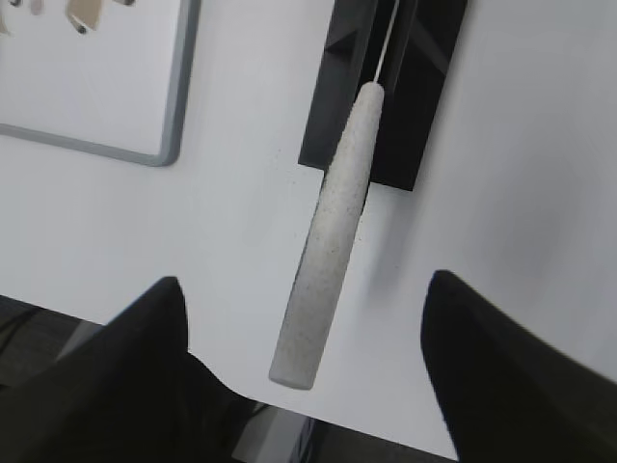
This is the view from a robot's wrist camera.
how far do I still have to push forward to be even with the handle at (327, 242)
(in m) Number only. 0.06
